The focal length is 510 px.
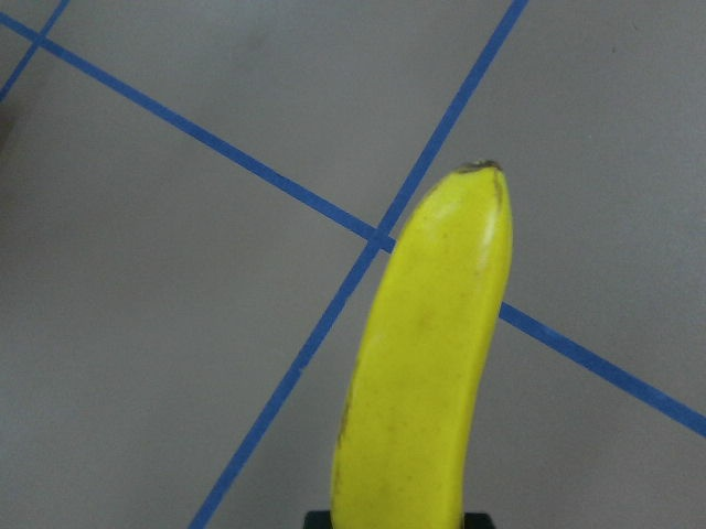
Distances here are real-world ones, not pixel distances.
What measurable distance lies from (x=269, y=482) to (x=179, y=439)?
74 mm

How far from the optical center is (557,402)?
30.1 cm

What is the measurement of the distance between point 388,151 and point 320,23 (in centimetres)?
12.8

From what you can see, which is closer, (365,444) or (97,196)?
(365,444)

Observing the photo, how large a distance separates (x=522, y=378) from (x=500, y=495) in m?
0.069

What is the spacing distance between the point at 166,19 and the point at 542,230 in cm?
36.8

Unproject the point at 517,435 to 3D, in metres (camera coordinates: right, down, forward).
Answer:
(0.098, 0.103, 0.302)

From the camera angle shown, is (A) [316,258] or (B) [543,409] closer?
(B) [543,409]

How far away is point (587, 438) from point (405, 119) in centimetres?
23.8

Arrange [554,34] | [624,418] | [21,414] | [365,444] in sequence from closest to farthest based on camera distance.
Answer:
[365,444]
[624,418]
[554,34]
[21,414]

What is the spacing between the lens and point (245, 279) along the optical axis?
373 millimetres

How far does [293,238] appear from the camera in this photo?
369 millimetres

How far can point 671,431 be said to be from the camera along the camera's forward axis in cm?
28.2

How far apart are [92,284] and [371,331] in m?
0.348

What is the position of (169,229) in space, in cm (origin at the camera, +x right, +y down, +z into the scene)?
(-14.5, -2.6, 40.0)

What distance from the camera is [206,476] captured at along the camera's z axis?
347 millimetres

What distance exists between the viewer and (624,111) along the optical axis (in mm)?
327

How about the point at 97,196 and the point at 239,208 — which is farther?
the point at 97,196

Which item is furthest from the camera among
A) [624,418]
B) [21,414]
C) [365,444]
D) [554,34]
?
[21,414]

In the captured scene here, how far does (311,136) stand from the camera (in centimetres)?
38.4

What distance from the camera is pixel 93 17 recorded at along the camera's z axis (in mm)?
474

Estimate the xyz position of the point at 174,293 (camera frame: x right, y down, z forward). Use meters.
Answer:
(-0.135, 0.023, 0.386)

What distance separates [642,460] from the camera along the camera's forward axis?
0.283 m
